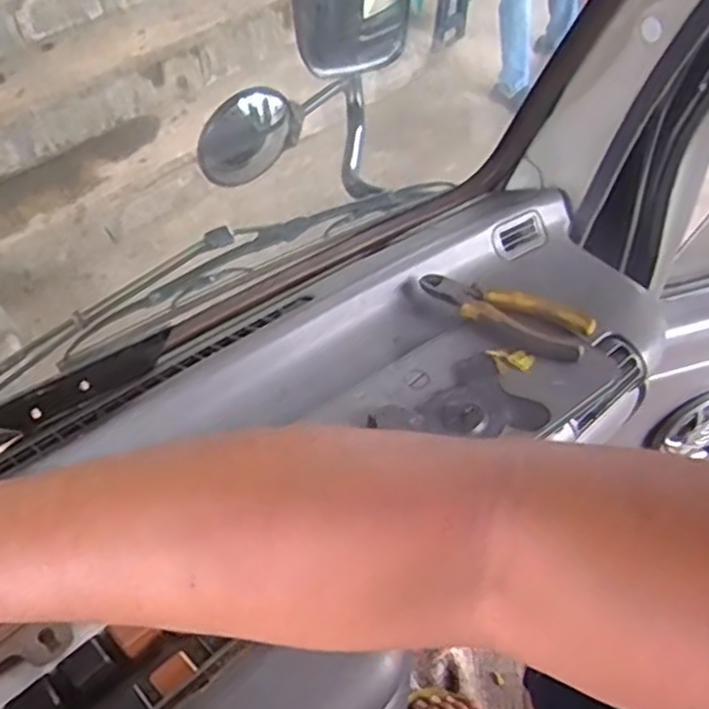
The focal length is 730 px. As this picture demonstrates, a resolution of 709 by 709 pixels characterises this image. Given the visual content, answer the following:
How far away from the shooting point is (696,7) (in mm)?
579

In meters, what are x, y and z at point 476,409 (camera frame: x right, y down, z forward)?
(0.095, 0.043, 0.565)

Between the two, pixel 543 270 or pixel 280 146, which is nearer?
pixel 543 270

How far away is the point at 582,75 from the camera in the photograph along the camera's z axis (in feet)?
2.249

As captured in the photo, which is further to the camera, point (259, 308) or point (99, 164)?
point (99, 164)

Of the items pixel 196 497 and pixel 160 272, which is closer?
pixel 196 497

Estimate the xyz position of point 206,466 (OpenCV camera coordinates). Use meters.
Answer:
(-0.056, 0.043, 0.277)

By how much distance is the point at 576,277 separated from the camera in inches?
28.75

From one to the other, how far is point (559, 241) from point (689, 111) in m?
0.193

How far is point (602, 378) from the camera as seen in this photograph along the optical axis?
0.586 metres

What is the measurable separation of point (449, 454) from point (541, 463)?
0.111ft

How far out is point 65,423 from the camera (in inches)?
23.62

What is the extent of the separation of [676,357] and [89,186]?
2.221m

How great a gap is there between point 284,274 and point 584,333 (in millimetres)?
298

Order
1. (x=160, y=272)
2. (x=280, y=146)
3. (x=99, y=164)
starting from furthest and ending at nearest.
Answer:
(x=99, y=164)
(x=280, y=146)
(x=160, y=272)

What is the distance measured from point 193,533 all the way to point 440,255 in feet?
1.596

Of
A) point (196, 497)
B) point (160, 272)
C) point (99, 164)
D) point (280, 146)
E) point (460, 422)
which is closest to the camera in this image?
point (196, 497)

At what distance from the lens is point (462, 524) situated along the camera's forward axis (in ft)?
0.828

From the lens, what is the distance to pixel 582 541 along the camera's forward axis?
235 millimetres

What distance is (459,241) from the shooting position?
0.720m

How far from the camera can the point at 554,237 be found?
2.461 ft

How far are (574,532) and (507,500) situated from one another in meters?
0.025

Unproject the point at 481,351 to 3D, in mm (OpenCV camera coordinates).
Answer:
(107, -2, 616)
